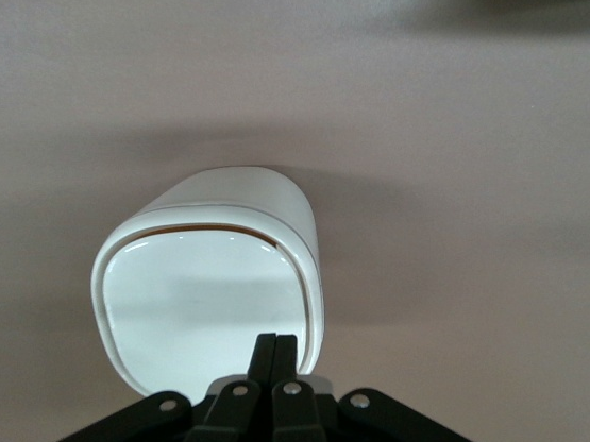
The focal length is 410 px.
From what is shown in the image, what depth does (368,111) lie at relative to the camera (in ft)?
0.999

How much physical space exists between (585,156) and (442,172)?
0.111 m

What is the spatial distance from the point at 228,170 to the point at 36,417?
341 millimetres

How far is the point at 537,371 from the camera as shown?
15.07 inches

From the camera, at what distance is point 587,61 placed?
0.284 metres

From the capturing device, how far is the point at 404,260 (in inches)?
13.67

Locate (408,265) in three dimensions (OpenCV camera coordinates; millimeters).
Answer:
(97, 38, 349)

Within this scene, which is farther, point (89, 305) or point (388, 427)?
point (89, 305)

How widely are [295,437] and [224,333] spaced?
15.3 centimetres

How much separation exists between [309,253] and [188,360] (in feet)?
0.308

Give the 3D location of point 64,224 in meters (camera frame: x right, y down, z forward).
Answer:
(-0.195, 0.003, 0.350)

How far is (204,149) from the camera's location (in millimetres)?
321

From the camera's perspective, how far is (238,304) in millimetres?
221

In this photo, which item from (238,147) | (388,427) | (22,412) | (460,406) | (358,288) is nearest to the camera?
(388,427)

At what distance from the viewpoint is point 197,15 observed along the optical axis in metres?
0.287

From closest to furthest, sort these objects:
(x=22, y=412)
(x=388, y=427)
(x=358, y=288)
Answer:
(x=388, y=427)
(x=358, y=288)
(x=22, y=412)

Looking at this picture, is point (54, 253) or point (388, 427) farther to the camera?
point (54, 253)

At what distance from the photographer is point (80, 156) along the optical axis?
32.8cm

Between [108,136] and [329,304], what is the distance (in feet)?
0.750

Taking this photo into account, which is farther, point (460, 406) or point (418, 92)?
point (460, 406)

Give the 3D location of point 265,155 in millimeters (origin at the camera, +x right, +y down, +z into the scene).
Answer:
(-23, -51, 321)

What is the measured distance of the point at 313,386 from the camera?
0.396 feet

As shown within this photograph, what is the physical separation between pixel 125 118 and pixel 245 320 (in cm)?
19.1
